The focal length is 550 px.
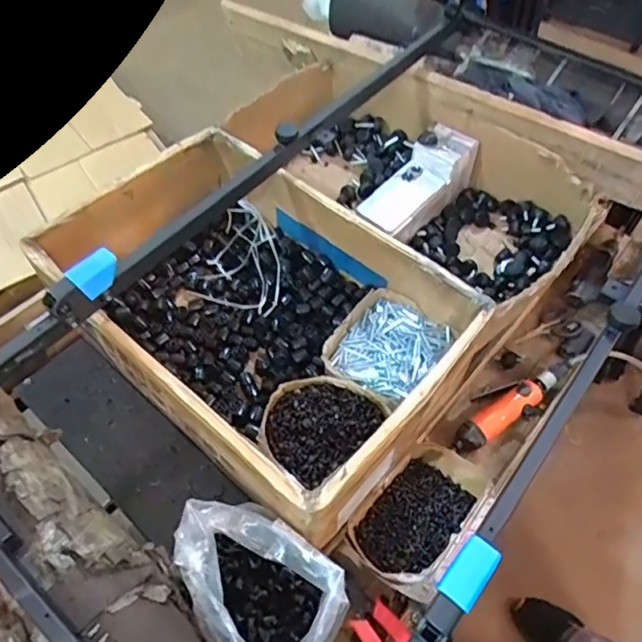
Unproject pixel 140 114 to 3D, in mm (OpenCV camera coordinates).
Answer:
(-689, -787, 2088)

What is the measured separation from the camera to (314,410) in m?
0.702

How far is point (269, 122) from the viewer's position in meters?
0.989

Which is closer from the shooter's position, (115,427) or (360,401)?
(360,401)

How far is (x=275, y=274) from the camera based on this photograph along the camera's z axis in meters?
0.864

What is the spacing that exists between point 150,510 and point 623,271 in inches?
36.73

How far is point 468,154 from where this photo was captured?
949mm

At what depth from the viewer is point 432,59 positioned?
41.43 inches

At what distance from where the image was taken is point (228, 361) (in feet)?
2.632

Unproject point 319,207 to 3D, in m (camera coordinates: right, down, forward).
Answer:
(-0.002, -0.163, 0.788)

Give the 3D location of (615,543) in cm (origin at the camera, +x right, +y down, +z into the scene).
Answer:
(74.2, 56.0, 137.5)

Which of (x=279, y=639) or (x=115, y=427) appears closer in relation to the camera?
(x=279, y=639)

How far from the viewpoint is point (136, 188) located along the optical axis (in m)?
0.808

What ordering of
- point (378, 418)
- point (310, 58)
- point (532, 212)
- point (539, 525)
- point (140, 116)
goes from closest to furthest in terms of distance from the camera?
1. point (378, 418)
2. point (532, 212)
3. point (310, 58)
4. point (539, 525)
5. point (140, 116)

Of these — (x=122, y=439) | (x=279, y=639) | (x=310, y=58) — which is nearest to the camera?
(x=279, y=639)

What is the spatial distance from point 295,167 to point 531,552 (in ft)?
3.621

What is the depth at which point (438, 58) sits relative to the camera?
104.6cm

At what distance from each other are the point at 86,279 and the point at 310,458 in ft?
1.083

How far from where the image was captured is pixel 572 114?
923 mm

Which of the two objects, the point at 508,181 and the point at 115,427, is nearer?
the point at 115,427

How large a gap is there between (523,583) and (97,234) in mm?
1281

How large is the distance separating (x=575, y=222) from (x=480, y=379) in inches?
12.90

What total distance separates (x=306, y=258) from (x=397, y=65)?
42.4 centimetres
